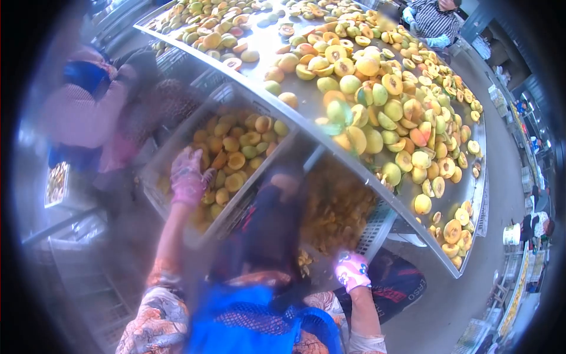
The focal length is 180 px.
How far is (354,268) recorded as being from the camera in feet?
1.182

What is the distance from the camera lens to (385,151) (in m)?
0.449

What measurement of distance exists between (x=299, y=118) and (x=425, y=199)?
39.4 centimetres

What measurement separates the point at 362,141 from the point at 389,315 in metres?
0.424

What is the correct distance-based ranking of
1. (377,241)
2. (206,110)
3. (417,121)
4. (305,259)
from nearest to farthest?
(417,121) < (377,241) < (206,110) < (305,259)

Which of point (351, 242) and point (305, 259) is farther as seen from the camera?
point (305, 259)

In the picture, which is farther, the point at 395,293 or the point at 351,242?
the point at 351,242

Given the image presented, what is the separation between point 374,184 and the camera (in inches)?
13.95

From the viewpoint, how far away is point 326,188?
0.694 metres

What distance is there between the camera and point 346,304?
1.145ft

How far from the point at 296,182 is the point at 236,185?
299mm

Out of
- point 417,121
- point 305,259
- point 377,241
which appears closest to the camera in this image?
point 417,121

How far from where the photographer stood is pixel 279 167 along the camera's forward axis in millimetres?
536

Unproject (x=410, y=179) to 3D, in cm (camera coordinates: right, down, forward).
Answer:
(32.7, -0.7, 42.2)

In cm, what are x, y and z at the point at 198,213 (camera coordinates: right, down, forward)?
(-30.2, 10.4, 52.7)

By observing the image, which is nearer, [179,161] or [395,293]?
[395,293]

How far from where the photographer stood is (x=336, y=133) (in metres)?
0.365

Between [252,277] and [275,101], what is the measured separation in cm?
40.0

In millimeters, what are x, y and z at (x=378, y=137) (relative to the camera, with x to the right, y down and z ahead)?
(213, -107, 397)

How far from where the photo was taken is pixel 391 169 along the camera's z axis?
0.395 meters

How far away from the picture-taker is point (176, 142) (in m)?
0.541

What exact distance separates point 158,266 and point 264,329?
0.813 feet

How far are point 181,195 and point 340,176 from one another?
0.595 m
